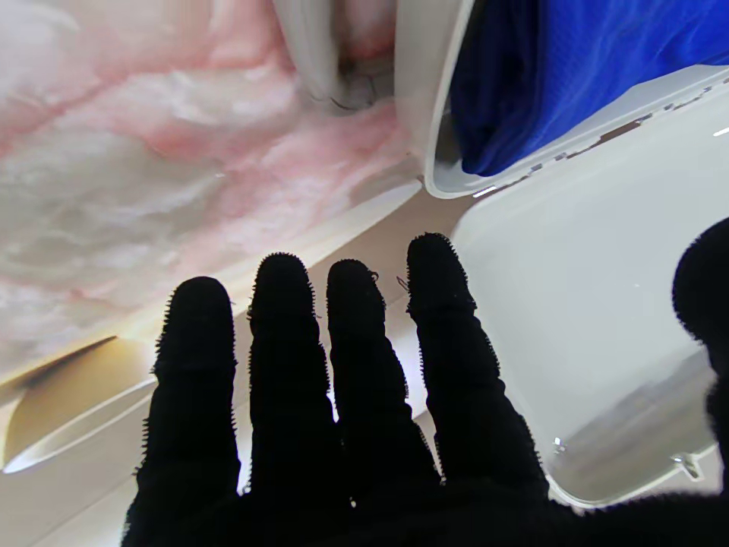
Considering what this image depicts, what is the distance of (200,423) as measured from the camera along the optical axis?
0.089 meters

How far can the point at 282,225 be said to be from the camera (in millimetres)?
317

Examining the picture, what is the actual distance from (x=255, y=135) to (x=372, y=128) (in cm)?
7.5

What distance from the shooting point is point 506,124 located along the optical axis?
0.556ft

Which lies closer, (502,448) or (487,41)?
(502,448)

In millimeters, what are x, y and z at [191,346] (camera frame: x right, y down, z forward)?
(-40, 17, 98)

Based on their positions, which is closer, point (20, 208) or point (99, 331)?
point (20, 208)

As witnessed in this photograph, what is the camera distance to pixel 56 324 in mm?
301

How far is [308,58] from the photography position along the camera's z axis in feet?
0.616

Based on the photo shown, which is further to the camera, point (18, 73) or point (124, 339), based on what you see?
point (124, 339)

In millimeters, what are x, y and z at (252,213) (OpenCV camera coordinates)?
(-76, -41, 284)

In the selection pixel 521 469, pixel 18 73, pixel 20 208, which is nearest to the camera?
pixel 521 469

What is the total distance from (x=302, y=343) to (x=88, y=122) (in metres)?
0.139

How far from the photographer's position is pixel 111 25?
0.140 metres

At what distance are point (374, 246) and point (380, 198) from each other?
42mm

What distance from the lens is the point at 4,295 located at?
0.247 metres

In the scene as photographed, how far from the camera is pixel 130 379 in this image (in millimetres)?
302

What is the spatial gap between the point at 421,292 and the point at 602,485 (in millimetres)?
236

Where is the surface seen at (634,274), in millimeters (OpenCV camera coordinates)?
(197, 1, 297)

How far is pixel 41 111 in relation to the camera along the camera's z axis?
15.6 centimetres

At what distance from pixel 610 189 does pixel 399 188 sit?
16.0 cm

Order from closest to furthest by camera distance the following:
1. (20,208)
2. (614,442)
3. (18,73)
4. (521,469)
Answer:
(521,469) < (18,73) < (20,208) < (614,442)

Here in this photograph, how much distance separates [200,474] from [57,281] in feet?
0.771
